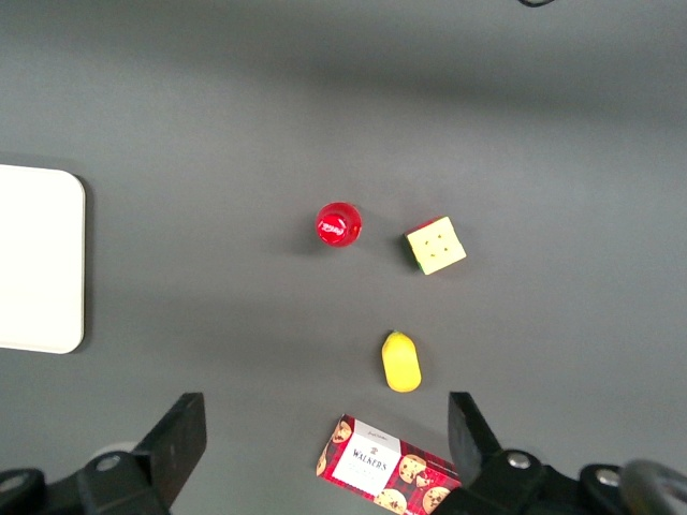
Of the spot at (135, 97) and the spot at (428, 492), the spot at (428, 492) is higher.
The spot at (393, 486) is five centimetres above the tabletop.
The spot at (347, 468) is five centimetres above the tabletop.
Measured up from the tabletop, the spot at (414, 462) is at five centimetres.
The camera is fifty-five centimetres above the tabletop.
